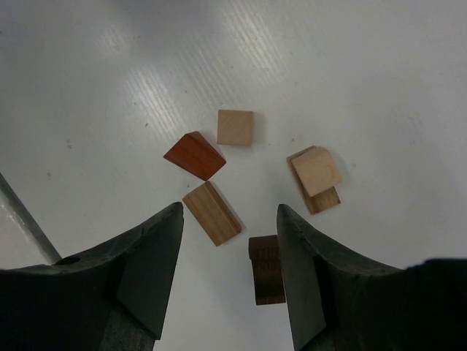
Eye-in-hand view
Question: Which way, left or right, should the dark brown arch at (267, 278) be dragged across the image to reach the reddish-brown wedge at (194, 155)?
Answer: left

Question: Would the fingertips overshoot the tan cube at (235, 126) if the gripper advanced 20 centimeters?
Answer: yes

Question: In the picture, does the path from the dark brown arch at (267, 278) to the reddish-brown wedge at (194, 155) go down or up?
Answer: up

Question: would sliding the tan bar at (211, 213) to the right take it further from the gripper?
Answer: no

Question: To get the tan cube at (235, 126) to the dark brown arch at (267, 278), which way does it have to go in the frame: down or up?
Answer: down

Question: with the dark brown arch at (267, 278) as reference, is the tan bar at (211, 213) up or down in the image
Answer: up

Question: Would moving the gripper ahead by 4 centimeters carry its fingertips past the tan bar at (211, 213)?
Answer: no

